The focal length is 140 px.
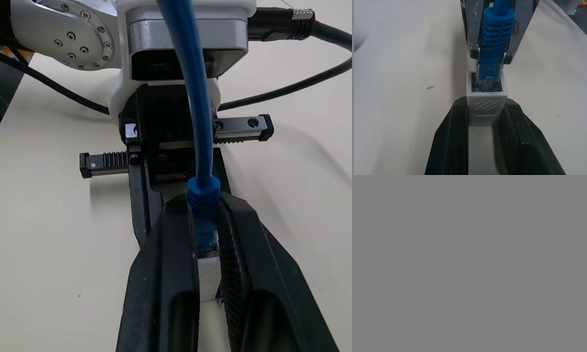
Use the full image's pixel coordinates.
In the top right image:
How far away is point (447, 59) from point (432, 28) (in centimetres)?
6.5

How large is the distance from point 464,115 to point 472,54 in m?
0.029

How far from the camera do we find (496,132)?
9.0 cm

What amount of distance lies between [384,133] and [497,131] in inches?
2.83

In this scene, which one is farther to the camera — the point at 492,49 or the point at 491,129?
the point at 491,129

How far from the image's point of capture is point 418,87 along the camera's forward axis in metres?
0.115

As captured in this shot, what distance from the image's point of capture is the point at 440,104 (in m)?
0.105

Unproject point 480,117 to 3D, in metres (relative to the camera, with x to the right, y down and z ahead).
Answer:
(0.006, 0.017, 0.084)

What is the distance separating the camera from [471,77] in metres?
0.079

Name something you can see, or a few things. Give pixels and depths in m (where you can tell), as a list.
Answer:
- blue cable (494, 40)
- white coupler (485, 104): 0.075 m

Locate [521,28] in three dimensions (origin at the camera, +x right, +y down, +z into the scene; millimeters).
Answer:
(21, -25, 60)

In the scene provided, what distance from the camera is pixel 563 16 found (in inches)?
8.34

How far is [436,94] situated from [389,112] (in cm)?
3.5

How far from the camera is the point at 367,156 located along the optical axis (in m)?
0.082

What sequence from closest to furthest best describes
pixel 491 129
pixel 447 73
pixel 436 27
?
1. pixel 491 129
2. pixel 447 73
3. pixel 436 27

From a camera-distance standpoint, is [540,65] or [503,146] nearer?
[503,146]

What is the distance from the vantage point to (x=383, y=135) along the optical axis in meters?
0.090

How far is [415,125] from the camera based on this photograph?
0.094m
